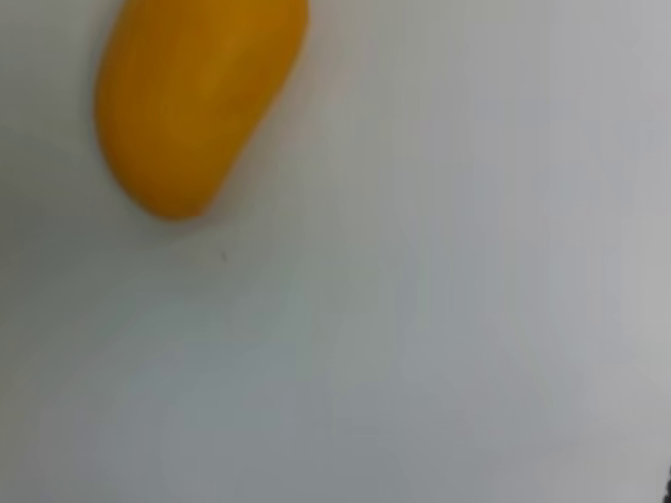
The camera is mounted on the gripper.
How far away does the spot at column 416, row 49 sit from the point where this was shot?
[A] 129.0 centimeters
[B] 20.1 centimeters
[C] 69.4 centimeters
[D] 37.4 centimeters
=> D
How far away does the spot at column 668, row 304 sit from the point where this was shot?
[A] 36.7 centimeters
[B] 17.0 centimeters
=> A
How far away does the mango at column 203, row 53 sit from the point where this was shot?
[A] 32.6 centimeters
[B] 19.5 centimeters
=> A
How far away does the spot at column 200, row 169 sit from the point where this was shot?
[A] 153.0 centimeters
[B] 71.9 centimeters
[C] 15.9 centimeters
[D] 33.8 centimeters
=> D
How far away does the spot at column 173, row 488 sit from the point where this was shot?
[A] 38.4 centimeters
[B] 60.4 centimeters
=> A
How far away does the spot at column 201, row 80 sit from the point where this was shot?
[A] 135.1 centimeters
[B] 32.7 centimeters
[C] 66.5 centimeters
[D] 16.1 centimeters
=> B
